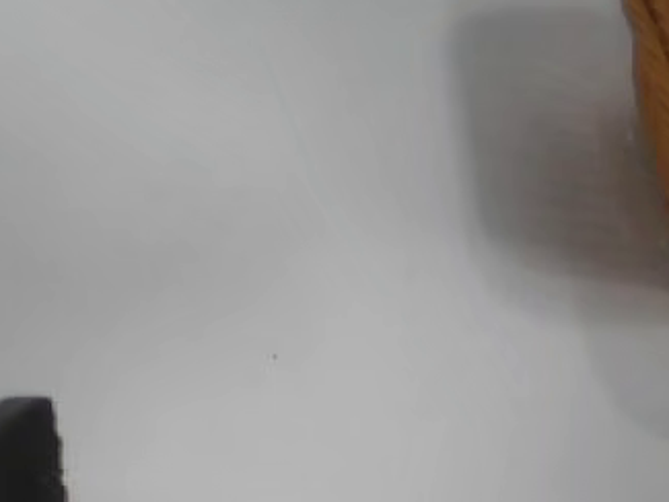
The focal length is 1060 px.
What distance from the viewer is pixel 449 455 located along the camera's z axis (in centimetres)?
40.7

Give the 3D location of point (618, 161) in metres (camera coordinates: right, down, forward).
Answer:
(0.138, -0.043, 0.507)

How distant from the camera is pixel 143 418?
41.3 cm

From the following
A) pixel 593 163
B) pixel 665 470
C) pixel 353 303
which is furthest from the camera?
pixel 593 163

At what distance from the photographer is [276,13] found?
1.842 feet

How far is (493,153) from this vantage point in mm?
506

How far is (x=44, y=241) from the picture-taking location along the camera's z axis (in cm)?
46.4

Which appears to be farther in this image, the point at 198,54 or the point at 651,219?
the point at 198,54

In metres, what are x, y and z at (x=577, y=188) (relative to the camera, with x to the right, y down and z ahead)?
(0.115, -0.030, 0.495)

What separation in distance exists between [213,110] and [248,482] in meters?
0.196

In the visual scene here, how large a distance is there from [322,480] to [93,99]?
0.226 meters

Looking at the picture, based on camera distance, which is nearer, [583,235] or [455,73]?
[583,235]

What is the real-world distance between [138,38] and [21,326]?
0.177 m

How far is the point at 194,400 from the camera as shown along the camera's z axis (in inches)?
16.47

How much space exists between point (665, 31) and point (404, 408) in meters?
0.195

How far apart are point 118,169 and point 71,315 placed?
8.1 cm

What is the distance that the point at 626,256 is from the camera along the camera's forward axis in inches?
18.55

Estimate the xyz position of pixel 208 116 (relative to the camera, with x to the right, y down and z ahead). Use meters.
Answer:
(-0.060, -0.065, 0.514)

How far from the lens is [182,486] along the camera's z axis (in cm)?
39.6

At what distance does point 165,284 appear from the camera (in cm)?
45.2

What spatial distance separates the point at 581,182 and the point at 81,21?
10.40 inches

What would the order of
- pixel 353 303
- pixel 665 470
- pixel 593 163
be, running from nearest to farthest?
pixel 665 470
pixel 353 303
pixel 593 163

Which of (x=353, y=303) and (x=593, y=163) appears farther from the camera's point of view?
(x=593, y=163)
